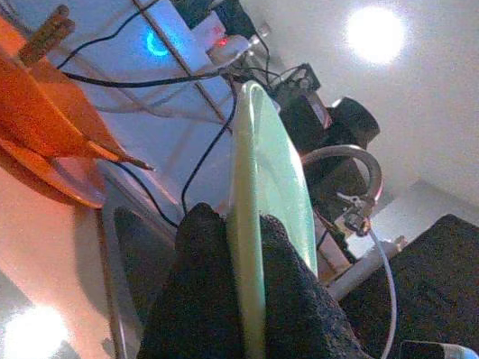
The brownish utensil at (47, 34) is approximately 15 millimeters in width.
The camera sees the brownish utensil at (47, 34) at a depth of 224 millimeters.
